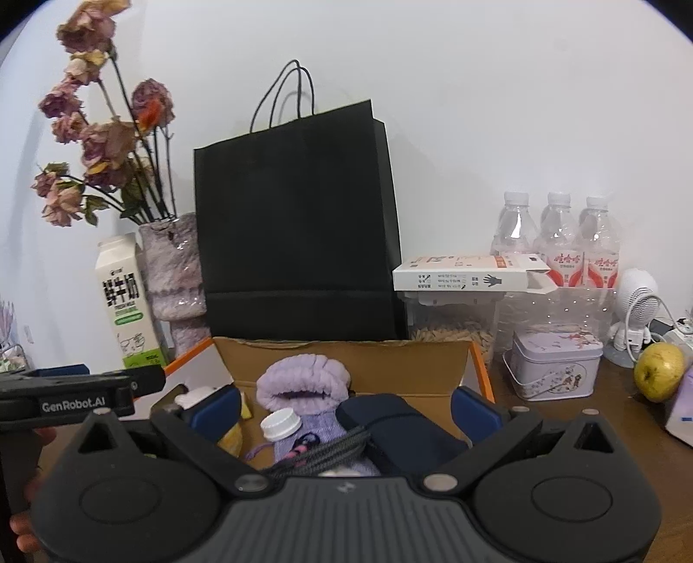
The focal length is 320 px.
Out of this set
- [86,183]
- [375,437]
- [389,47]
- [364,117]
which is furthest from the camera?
[389,47]

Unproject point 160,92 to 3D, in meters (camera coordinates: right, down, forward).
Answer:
(-0.218, -0.255, 0.260)

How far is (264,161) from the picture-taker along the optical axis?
33.4 cm

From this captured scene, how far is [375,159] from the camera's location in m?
0.289

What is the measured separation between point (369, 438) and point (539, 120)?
43.8 cm

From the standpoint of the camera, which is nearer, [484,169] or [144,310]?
[484,169]

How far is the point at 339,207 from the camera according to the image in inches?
12.66

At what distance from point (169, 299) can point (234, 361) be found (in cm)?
13.5

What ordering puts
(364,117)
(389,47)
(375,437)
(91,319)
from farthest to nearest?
(91,319), (389,47), (364,117), (375,437)

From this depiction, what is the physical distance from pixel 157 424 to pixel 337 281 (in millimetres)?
287

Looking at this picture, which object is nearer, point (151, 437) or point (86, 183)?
point (151, 437)

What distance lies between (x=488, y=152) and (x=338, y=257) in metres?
0.250

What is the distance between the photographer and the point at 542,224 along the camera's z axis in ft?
1.179

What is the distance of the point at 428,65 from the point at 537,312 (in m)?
0.365

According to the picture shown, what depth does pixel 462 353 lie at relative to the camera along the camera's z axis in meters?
0.326

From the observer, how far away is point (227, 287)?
1.305ft

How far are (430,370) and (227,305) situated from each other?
0.873ft

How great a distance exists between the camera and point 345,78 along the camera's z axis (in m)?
0.370

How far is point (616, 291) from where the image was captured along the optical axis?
1.053 feet

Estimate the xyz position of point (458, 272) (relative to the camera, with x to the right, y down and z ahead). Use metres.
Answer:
(0.104, -0.038, 0.288)

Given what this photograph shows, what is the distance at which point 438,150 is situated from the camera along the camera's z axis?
1.238 ft

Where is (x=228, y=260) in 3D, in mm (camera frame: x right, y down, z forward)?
(-152, -66, 386)
